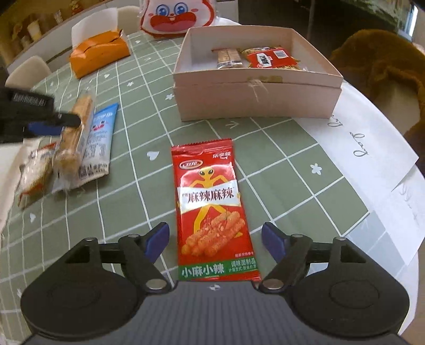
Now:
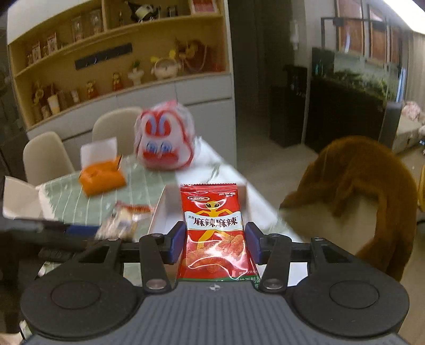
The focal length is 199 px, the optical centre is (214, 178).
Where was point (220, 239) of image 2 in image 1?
moved
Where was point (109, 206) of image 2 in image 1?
[108, 76]
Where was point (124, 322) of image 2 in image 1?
on the gripper
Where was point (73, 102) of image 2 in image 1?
[56, 23]
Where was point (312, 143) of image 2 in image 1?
hidden
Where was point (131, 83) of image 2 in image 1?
out of view
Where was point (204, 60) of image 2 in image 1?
out of view
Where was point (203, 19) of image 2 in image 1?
out of view
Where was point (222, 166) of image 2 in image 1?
hidden
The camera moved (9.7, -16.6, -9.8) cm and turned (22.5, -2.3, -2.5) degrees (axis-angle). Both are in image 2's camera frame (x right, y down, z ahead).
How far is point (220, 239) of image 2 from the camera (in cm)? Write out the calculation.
Same point in image 1: it moved, so can't triangulate
Depth: about 13.6 cm
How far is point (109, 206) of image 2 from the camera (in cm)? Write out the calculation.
Same point in image 1: (108, 76)
Lens distortion: too large to triangulate
Depth: about 52.4 cm
